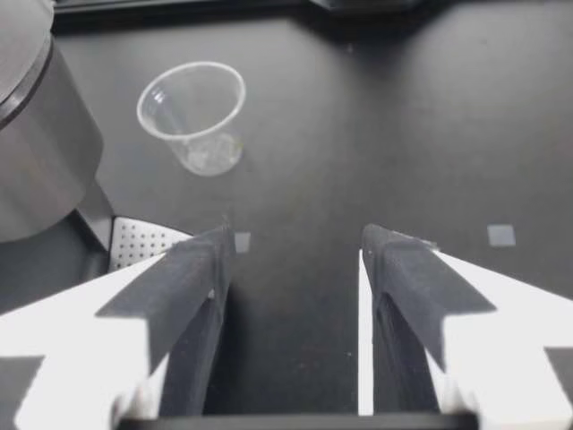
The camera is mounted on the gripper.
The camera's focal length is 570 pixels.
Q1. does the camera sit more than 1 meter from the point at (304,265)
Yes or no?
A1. No.

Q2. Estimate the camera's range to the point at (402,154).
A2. 51 centimeters.

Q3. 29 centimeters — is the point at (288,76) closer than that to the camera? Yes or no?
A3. No.

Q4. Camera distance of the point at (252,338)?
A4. 43 centimeters.

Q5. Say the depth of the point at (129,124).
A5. 58 centimeters.

